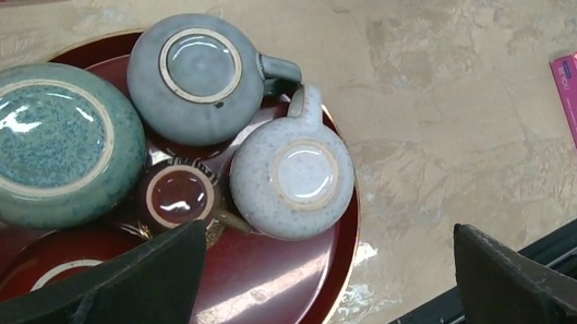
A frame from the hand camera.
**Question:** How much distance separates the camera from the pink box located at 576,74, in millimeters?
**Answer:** About 518 mm.

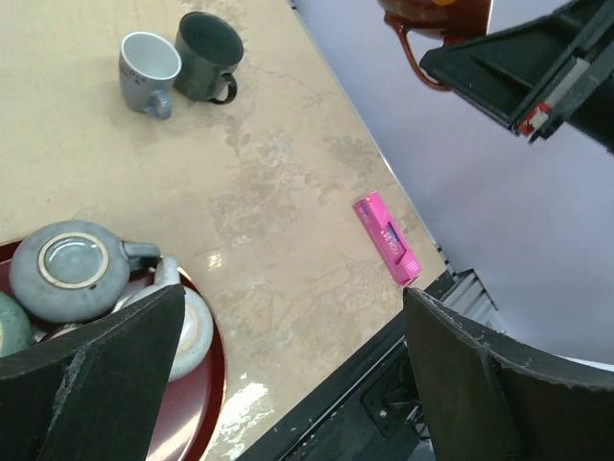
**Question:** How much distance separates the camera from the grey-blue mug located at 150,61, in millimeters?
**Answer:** About 471 mm.

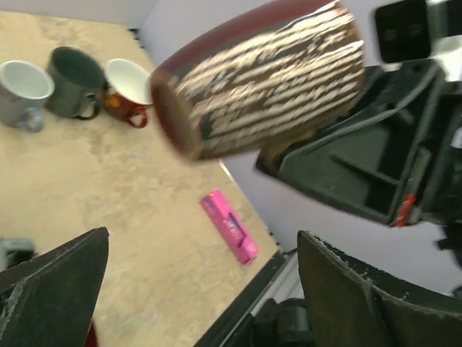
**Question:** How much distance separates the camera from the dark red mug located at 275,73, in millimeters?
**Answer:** About 127 mm.

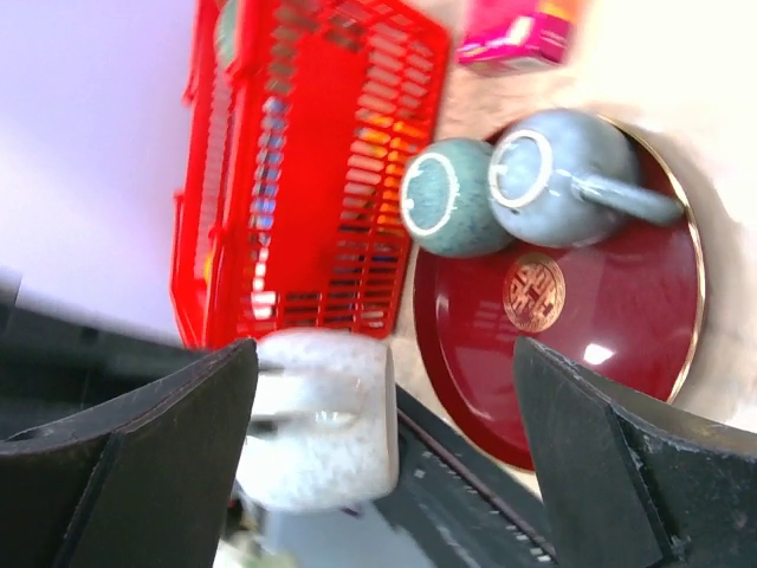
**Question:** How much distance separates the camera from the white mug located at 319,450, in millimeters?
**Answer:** About 207 mm.

